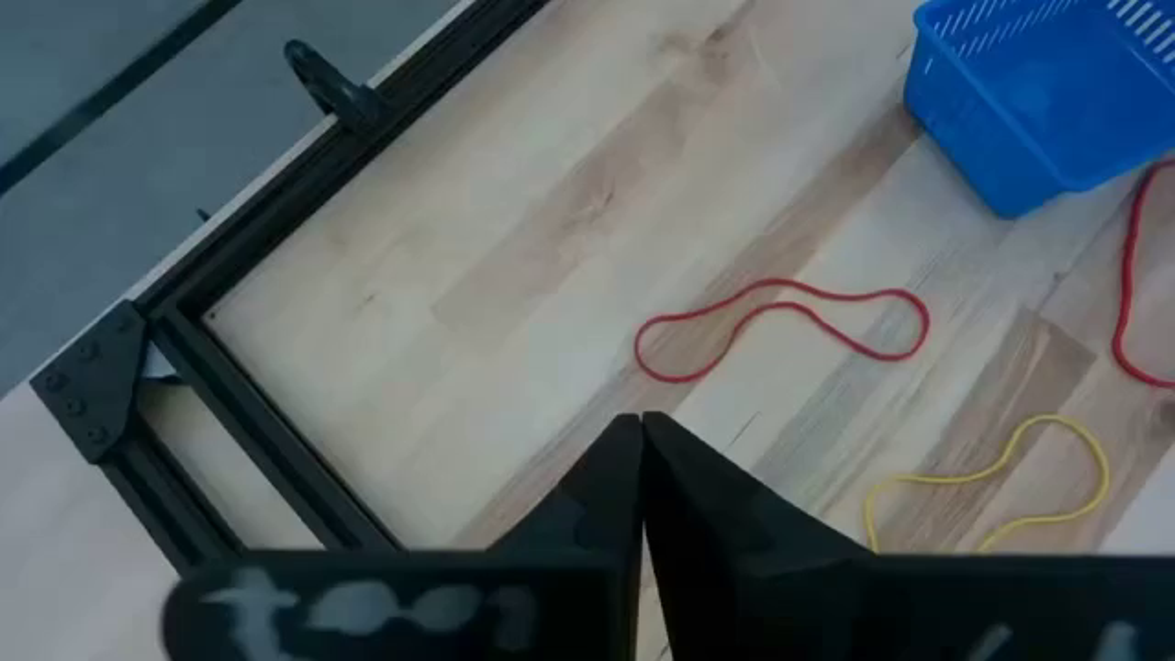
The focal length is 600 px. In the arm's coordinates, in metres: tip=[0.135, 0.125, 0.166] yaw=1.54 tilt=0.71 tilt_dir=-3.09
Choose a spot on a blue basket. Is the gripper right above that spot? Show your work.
Blue basket: pixel (1041, 74)
Going straight down, the gripper lands at: (640, 513)
Gap right in the picture ~ 0.227 m
Gap up in the picture ~ 0.231 m
Picture right, in the arm's axes = (cos(yaw), sin(yaw)) = (cos(1.54), sin(1.54)) = (0.031, 1.000)
Picture up, in the arm's axes = (-sin(yaw), cos(yaw)) = (-1.000, 0.031)
Move = gap right * picture right + gap up * picture up = 0.227 * (0.031, 1.000) + 0.231 * (-1.000, 0.031) = (-0.224, 0.234) m
Goal = tip + move = (0.135, 0.125) + (-0.224, 0.234) = (-0.089, 0.359) m
Distance to move = sqrt((-0.224)**2 + 0.234**2) = 0.324 m
Lined up (within 0.02 m)? 0.324 >= 0.02, so no
